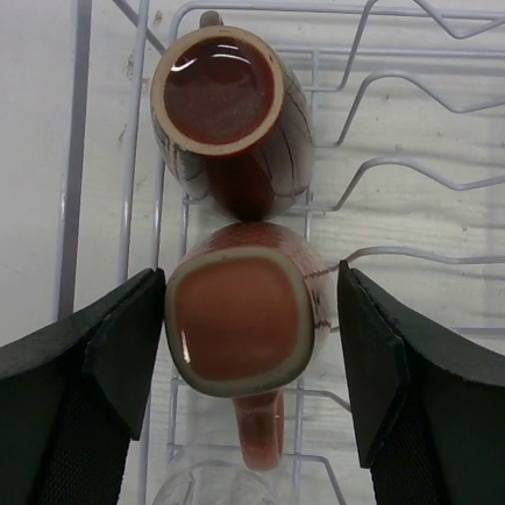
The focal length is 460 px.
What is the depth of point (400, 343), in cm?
8.6
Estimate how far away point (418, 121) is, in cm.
24.7
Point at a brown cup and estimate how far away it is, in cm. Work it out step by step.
Pixel: (246, 300)
Opposite edges: (166, 308), (307, 363)
Size in pixels = √((307 − 166)² + (363 − 308)²) = 151 px
Physical size ≈ 4.7 cm
Distance = focal length × physical size ÷ size in pixels = 460 × 4.7 ÷ 151 = 14.3 cm
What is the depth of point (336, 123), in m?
0.249
